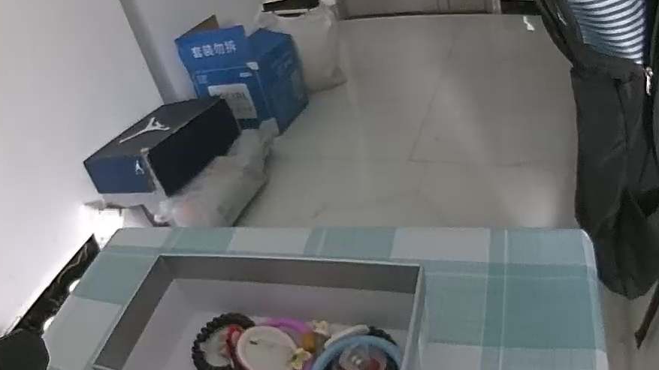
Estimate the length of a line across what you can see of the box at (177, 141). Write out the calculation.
Physical span ~ 40.1 cm
Edge pixels: (104, 194), (228, 105)
Span in the image = sqrt((228 - 104)**2 + (194 - 105)**2) = 153 px
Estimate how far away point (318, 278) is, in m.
0.281
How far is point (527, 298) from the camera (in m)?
0.279
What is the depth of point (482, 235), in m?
0.331
